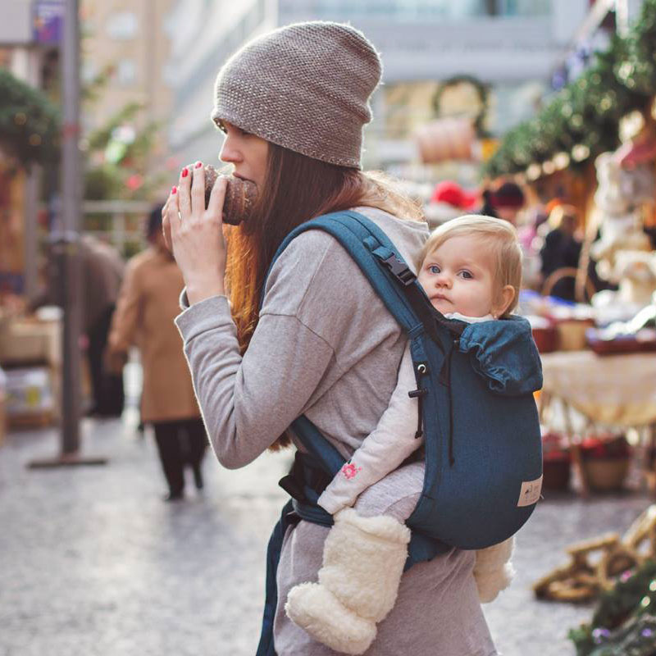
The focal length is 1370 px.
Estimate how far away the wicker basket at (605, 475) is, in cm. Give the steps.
Edges: (583, 472), (628, 472)
Real size ≈ 27.9 cm
Apparent size = 628 - 583 = 45 px
Depth = focal length * real size / apparent size = 1370 * 27.9 / 45 = 849.4 cm
